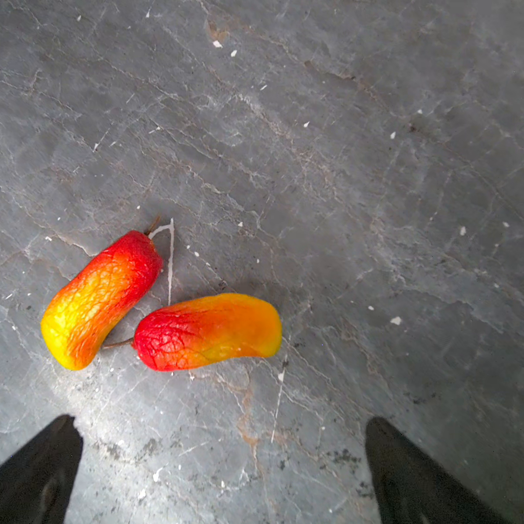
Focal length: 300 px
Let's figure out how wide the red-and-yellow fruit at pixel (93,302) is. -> Side to side, the width of the red-and-yellow fruit at pixel (93,302) is about 3.3 centimeters.
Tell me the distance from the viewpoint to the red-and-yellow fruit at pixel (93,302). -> The camera sees the red-and-yellow fruit at pixel (93,302) at a depth of 16.0 centimeters.
